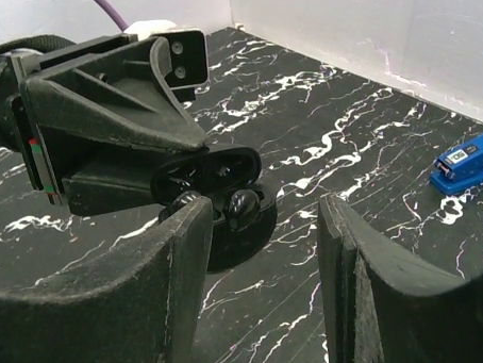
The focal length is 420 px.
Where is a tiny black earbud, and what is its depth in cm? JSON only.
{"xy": [242, 210], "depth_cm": 16.6}
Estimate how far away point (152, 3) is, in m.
0.737
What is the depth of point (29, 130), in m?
0.199
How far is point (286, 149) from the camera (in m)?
0.522
